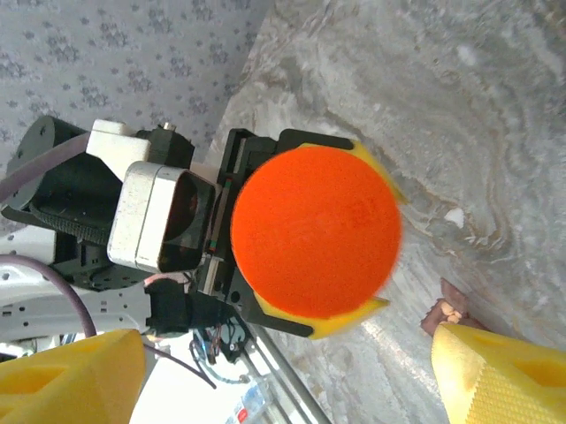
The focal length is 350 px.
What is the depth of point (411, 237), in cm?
39.0
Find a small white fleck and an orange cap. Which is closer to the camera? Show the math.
Small white fleck: at (455, 215), depth ≈ 36.0 cm
Orange cap: at (317, 218), depth ≈ 9.7 cm
Depths: 9.7 < 36.0
Closer: orange cap
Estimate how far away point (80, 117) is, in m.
0.64
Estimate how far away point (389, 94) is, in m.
0.44
